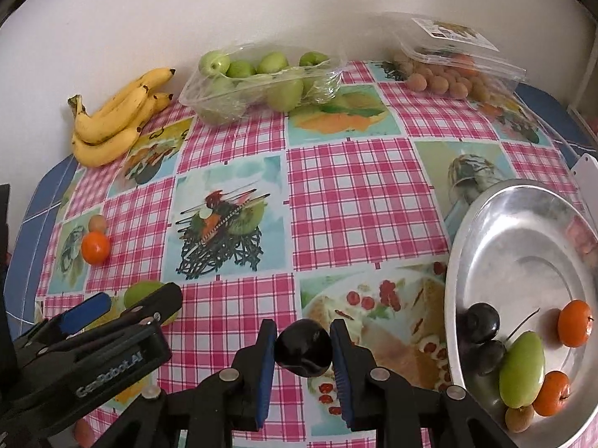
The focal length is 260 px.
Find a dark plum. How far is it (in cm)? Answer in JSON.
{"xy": [304, 352], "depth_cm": 10.4}
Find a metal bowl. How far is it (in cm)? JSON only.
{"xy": [510, 209], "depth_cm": 16.0}
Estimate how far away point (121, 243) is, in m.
0.228
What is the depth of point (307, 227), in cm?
19.9
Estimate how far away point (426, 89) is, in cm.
24.1
